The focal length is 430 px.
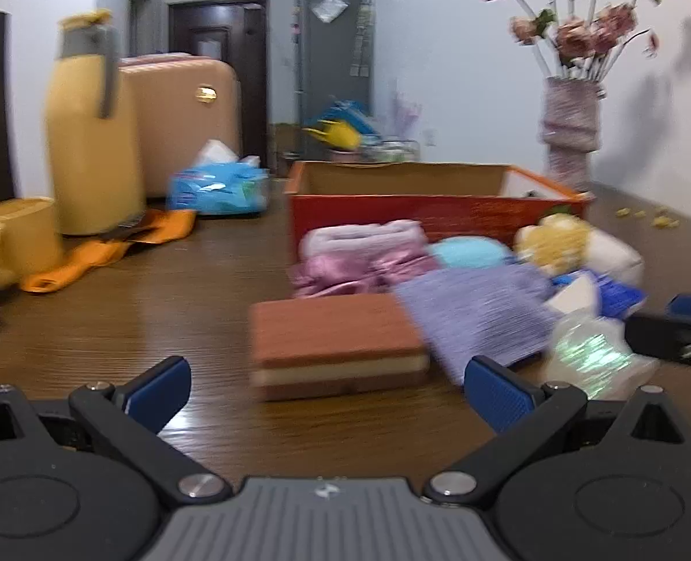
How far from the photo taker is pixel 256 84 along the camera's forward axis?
4463 mm

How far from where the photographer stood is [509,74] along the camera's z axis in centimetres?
132.4

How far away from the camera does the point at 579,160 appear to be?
2.581ft

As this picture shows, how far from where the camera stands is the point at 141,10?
10.466ft

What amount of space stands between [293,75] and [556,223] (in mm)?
4728

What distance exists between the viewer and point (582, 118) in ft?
2.423

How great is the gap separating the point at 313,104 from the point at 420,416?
3.187 m

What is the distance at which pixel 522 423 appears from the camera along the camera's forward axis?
80mm

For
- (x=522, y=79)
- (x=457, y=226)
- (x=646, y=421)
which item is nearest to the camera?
(x=646, y=421)

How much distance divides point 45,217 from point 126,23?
345.5 cm

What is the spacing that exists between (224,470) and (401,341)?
12.1 cm

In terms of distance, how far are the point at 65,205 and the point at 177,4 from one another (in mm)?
4762

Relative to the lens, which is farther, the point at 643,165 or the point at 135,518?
the point at 643,165

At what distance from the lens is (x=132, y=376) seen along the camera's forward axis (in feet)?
0.837

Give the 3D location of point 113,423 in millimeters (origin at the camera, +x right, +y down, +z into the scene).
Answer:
(-46, 30, 75)

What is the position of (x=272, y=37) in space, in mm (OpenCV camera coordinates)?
(-803, -2722, 4257)

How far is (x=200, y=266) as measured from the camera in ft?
1.391

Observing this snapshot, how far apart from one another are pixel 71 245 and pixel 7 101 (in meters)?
0.217

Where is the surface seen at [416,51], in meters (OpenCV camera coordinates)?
(0.403, -1.260, 2.130)

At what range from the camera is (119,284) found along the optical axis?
1.257ft

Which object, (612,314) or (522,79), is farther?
(522,79)

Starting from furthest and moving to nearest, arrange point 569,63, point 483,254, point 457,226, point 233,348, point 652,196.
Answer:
point 652,196
point 569,63
point 457,226
point 483,254
point 233,348

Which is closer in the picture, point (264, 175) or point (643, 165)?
point (264, 175)
